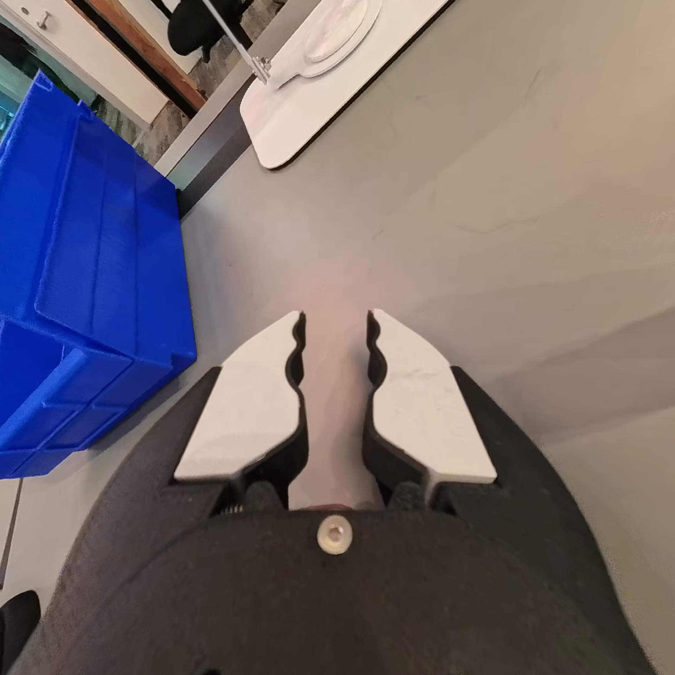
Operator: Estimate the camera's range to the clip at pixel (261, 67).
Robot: 26.4 cm
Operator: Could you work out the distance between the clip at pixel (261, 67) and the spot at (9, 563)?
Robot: 58.8 cm
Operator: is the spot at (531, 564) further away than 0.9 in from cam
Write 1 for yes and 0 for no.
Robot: 1
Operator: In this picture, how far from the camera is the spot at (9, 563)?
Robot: 31.7 cm
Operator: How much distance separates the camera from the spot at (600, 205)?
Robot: 11.7 cm
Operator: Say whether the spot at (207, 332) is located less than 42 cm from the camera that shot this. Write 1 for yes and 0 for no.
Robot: 1
